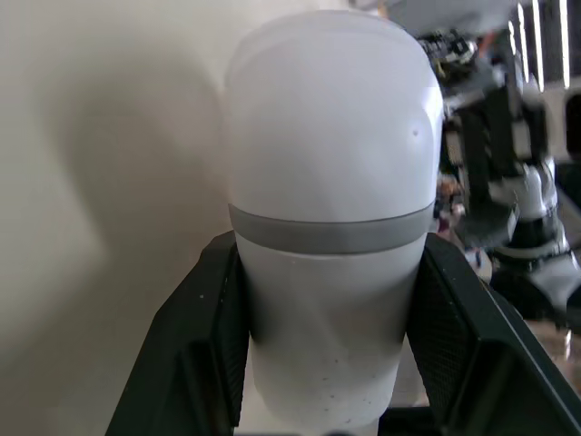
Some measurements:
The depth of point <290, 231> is 63 millimetres.
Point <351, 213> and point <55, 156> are 62 millimetres apart.
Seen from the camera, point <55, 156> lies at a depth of 74 millimetres.
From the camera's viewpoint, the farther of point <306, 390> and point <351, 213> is point <306, 390>.
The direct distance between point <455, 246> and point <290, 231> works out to 38 millimetres.
